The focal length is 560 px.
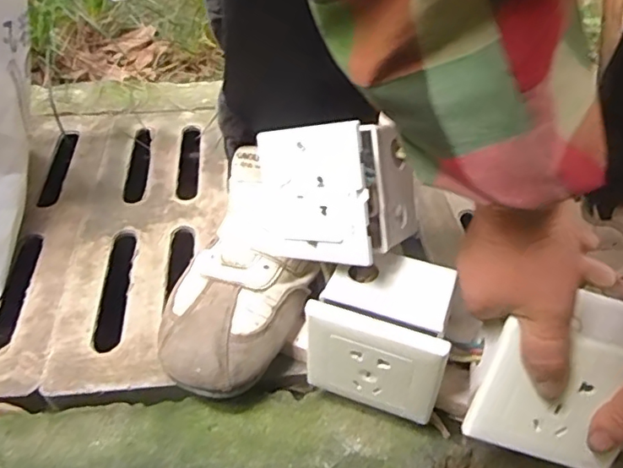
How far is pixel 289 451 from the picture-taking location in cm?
37.7

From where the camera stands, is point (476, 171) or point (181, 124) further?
point (181, 124)

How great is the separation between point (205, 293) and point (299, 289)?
0.068 m

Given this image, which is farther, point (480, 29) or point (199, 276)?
point (199, 276)

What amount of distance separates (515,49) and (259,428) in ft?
0.963

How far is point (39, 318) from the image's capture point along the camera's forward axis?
45.2 centimetres

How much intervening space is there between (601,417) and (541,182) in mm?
157

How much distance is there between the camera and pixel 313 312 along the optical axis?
33.6 centimetres

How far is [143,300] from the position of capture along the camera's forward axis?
46.5 cm

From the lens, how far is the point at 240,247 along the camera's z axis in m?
0.410

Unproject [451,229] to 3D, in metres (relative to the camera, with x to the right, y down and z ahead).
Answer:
(0.135, -0.004, 0.540)

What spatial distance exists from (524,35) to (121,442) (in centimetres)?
34.6

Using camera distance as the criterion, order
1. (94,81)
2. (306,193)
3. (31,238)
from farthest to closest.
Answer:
(94,81) → (31,238) → (306,193)

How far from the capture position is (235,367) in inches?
14.60

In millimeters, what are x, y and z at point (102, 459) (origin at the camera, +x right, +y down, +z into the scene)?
(-139, 150, 371)

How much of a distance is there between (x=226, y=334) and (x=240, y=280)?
41mm

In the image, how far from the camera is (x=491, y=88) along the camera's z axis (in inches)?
8.55

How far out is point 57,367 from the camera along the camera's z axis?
1.369 ft

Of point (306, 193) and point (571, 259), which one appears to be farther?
point (306, 193)

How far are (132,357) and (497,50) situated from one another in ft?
1.108

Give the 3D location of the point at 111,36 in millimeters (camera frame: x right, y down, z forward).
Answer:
(-296, -291, 823)

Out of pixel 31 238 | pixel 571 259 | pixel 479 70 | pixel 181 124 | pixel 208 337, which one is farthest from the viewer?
pixel 181 124

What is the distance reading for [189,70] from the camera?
0.808 meters
